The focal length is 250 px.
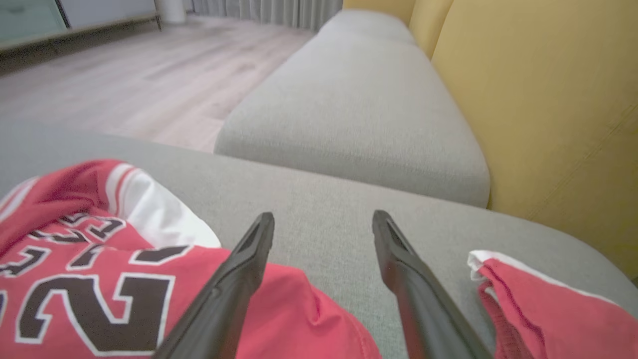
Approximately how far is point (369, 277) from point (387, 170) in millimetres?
271

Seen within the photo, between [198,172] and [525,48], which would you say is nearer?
[198,172]

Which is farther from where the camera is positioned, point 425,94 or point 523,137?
point 425,94

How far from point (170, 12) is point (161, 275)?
342.0 centimetres

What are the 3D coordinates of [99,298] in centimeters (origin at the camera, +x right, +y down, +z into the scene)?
(-12.0, 5.4, 13.0)

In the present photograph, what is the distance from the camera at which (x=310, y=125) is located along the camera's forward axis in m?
0.471

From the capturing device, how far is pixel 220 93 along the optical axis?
4.514 feet

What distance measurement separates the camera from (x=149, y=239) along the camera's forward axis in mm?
196

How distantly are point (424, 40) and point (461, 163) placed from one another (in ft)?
3.910

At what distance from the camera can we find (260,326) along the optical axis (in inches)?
6.17

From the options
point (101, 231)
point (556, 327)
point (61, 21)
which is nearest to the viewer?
point (556, 327)

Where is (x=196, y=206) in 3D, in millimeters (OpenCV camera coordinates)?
(-128, 7, 253)

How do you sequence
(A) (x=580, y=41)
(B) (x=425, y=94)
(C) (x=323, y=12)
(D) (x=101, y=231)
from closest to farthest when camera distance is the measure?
(D) (x=101, y=231) → (A) (x=580, y=41) → (B) (x=425, y=94) → (C) (x=323, y=12)

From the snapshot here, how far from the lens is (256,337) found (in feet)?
0.502

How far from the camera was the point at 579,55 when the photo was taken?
0.344 meters

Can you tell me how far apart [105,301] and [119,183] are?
0.115 m

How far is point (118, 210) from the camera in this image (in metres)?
0.205

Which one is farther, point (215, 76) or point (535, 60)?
point (215, 76)

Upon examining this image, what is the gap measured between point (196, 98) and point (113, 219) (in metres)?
1.340

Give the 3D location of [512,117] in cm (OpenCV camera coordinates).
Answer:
(38.0, -16.3, 47.2)

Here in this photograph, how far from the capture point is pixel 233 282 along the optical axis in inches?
2.77

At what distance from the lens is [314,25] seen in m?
3.003

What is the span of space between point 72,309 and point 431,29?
1.598 metres
